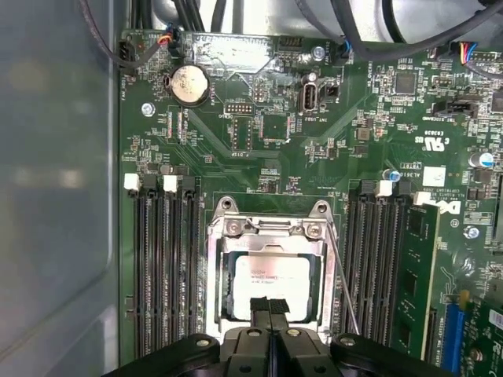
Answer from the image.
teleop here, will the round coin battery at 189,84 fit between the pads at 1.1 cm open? no
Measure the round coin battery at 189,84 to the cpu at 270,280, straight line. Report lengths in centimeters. approx. 12.1 cm
